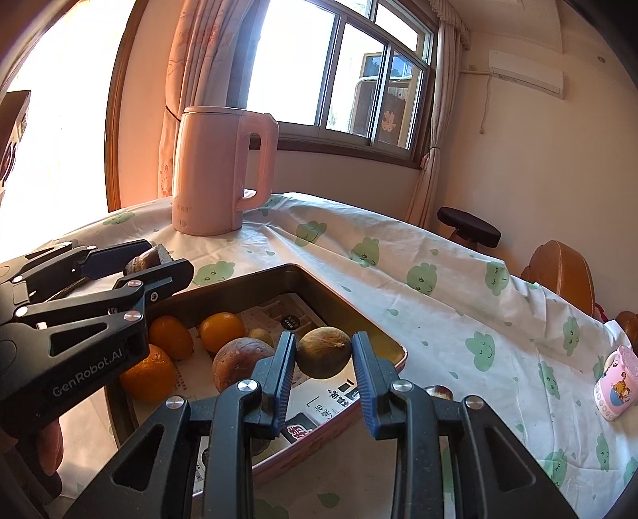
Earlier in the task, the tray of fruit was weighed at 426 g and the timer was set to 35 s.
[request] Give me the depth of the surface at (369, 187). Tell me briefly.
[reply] It's roughly 1.711m from the lens.
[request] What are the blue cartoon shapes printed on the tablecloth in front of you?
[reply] The cartoon shapes on the tablecloth are green, not blue, and they look like little cloud-like characters with faces.
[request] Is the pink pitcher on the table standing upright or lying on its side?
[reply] Standing upright
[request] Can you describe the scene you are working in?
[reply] You are at a table in a room with a window, curtains and a wall-mounted air conditioner. On the patterned white tablecloth are a pink pitcher and a tray lined with printed paper that holds oranges and other round fruit. Your gripper jaws are around a brownish round fruit by the tray, and another black gripper is at the left.
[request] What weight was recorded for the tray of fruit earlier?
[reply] 426 g
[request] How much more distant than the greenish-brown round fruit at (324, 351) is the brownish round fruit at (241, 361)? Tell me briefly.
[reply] Something like 0.028m.
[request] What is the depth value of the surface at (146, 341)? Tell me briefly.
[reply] Somewhere near 0.073m.
